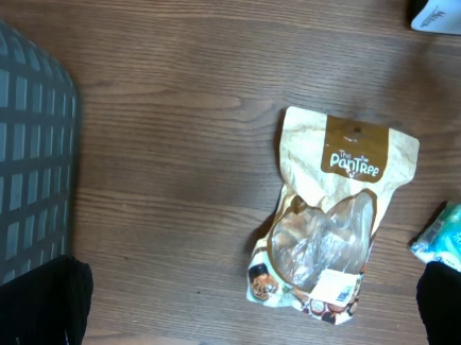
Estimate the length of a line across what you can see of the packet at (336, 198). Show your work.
True size ≈ 21.4 cm
Endpoints: (309, 314), (355, 121)
Size in the image = √((355 − 309)² + (314 − 121)²) = 198 px
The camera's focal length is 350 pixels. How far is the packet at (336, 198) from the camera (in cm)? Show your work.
Distance from the camera = focal length × true size ÷ size in the image = 350 × 21.4 ÷ 198 = 37.8 cm
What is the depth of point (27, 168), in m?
0.272
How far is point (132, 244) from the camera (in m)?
0.396
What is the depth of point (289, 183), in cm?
37.5
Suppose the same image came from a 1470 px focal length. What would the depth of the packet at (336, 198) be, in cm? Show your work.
Distance from the camera = focal length × true size ÷ size in the image = 1470 × 21.4 ÷ 198 = 158.9 cm
